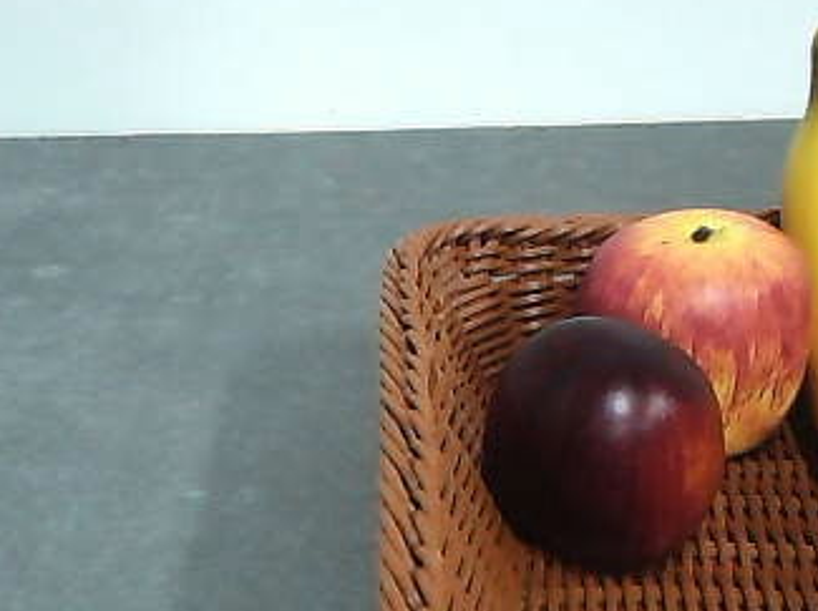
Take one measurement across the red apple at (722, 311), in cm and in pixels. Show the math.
Real size ≈ 6.8 cm
Edges: (633, 224), (799, 385)
Size in the image = √((799 − 633)² + (385 − 224)²) = 231 px
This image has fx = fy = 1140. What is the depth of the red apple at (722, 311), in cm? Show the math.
Distance = focal length × real size ÷ size in the image = 1140 × 6.8 ÷ 231 = 33.6 cm
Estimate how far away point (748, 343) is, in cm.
32.4
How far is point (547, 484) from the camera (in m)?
0.298
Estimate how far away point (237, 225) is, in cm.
58.0
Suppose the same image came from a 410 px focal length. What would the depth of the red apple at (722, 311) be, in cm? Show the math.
Distance = focal length × real size ÷ size in the image = 410 × 6.8 ÷ 231 = 12.1 cm
